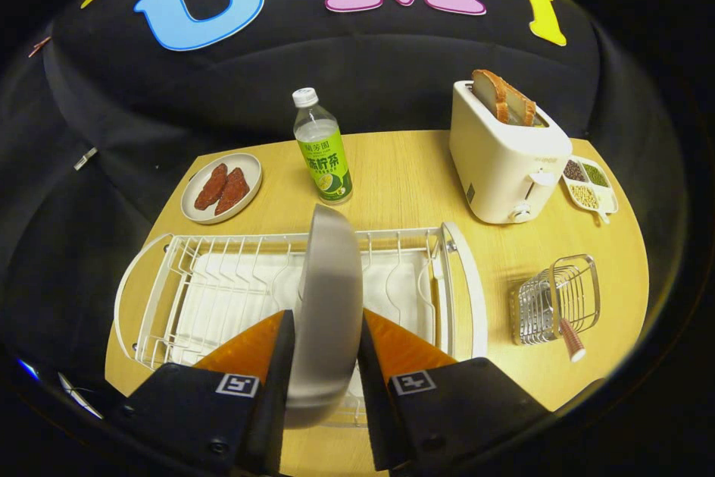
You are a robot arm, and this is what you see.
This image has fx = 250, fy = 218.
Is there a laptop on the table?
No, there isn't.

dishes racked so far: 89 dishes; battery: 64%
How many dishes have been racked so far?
So far, 89 dishes have been racked.

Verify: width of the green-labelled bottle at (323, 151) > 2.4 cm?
Yes.

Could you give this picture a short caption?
A gripper holds a pale, curved object above a white wire rack on a table set with food and kitchen items.

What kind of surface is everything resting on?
The things are on a light wood-coloured table with rounded edges.

